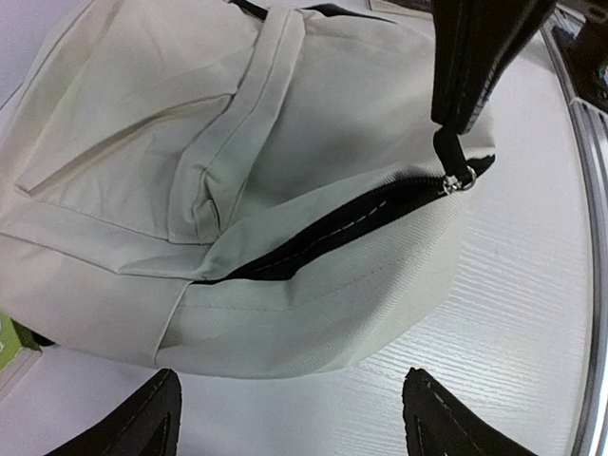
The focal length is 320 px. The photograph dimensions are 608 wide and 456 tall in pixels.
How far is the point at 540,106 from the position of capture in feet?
0.92

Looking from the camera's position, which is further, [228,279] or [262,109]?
[262,109]

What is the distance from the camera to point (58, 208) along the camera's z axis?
0.606 ft

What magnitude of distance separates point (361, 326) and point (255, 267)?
62 mm

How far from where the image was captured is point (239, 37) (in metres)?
0.25

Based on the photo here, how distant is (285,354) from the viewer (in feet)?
0.43

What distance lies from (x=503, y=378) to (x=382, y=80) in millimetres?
244

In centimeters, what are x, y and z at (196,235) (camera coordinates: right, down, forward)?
(-6.0, 0.8, 18.9)

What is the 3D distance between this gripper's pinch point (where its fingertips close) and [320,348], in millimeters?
33

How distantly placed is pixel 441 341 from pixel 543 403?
0.329ft

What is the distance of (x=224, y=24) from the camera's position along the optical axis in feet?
0.81

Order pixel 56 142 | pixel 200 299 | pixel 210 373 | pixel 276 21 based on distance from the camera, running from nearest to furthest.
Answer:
pixel 210 373
pixel 200 299
pixel 56 142
pixel 276 21

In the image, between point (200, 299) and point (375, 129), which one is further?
point (375, 129)

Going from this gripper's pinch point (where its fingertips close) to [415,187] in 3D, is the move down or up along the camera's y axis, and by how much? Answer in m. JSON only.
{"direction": "up", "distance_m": 0.065}

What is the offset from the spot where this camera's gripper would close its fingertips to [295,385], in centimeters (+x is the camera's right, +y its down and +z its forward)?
(0.0, 4.4, 8.0)

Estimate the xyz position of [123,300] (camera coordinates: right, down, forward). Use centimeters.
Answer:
(-9.8, 4.5, 16.3)

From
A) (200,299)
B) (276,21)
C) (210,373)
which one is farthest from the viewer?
(276,21)

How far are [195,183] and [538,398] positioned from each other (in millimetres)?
276

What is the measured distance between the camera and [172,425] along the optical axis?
0.271 feet

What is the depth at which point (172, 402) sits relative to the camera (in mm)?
85

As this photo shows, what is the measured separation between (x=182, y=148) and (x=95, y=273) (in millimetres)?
100

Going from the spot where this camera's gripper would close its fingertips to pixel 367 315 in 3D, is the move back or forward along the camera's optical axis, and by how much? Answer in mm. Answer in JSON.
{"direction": "forward", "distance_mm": 29}

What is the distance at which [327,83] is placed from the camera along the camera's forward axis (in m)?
0.24

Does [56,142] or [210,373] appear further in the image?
[56,142]

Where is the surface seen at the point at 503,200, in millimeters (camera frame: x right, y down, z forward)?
(170, -17, 226)

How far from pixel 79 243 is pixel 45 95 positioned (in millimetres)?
136

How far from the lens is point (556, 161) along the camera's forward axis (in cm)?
24.6
